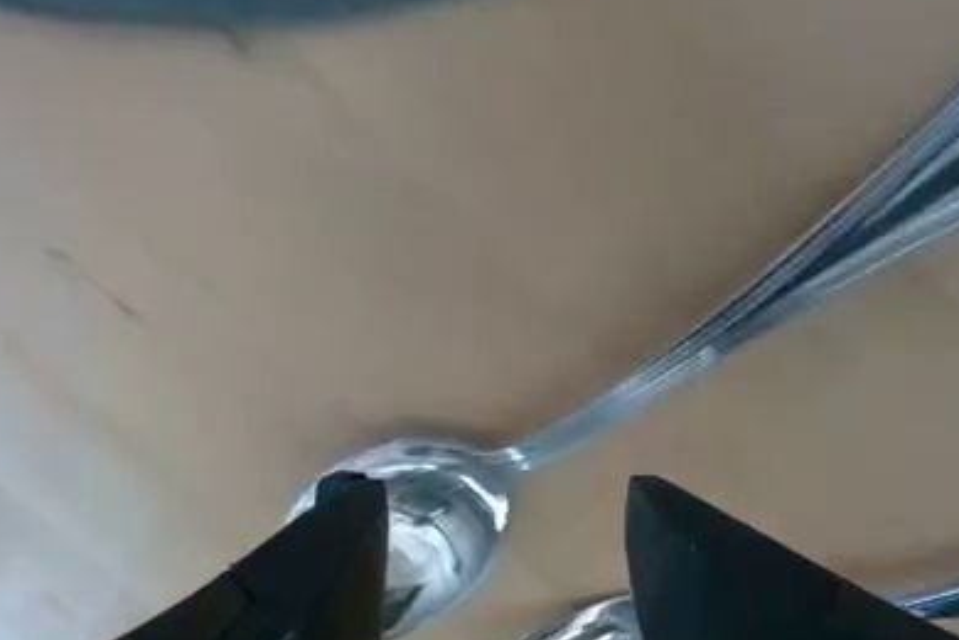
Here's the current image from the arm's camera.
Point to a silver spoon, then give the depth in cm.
431,515, 16.9 centimeters
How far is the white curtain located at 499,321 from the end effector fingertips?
I don't see a white curtain.
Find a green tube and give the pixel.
I can't spot any green tube.
